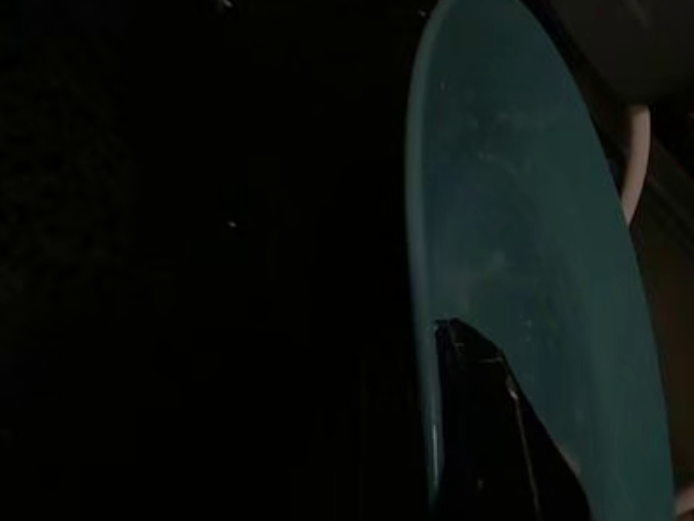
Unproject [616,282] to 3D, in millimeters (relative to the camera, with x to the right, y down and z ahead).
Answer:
(86, 7, 224)

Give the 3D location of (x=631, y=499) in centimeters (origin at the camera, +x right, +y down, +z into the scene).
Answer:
(8.5, 7.1, 20.8)

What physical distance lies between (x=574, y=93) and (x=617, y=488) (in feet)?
0.38

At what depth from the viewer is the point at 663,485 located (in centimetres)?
21.4

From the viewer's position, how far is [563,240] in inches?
8.44

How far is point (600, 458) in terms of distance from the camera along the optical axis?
0.689 feet

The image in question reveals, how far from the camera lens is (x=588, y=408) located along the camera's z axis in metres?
0.21

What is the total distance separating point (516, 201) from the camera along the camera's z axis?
0.642 feet

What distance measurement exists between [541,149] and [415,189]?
4.79 inches

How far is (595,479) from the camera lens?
20.6cm

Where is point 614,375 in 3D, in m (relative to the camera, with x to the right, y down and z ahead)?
(0.084, 0.036, 0.220)

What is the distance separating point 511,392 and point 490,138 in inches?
4.37

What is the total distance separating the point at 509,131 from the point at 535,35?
1.06 inches

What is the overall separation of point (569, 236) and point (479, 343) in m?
0.14

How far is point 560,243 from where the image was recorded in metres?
0.21

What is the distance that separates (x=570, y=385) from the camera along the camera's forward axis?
0.681ft

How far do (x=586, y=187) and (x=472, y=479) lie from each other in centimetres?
15.6

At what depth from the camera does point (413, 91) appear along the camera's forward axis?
9.4 centimetres
